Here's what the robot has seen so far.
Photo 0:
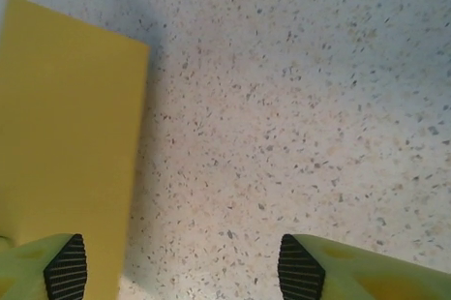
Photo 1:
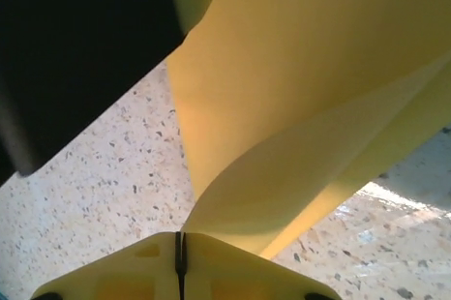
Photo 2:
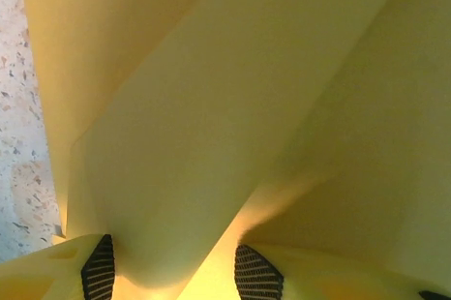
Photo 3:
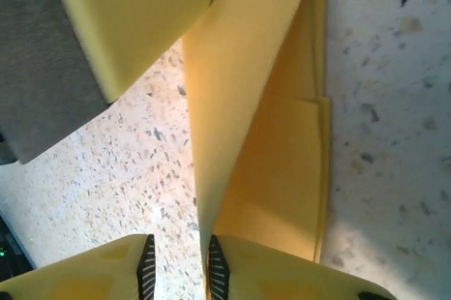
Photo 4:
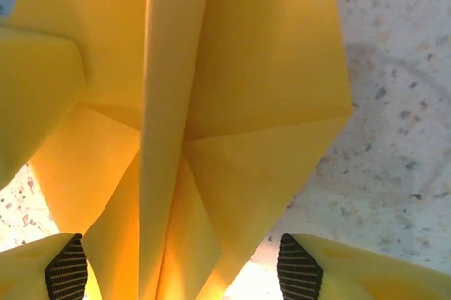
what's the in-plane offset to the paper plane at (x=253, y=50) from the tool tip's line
Adjust 1.7 cm to the right and 4.6 cm up.

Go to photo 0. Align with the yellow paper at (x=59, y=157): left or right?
Left, I think.

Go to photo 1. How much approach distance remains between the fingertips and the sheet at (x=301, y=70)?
That'd be 2.8 cm.

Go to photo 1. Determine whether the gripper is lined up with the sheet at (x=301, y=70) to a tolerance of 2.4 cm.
no

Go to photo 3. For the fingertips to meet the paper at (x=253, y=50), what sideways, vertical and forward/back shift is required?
I'd say 1.8 cm to the right, 4.3 cm up and 2.6 cm forward.

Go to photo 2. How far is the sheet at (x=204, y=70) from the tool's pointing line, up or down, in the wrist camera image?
Moving 4.7 cm up aligns it.

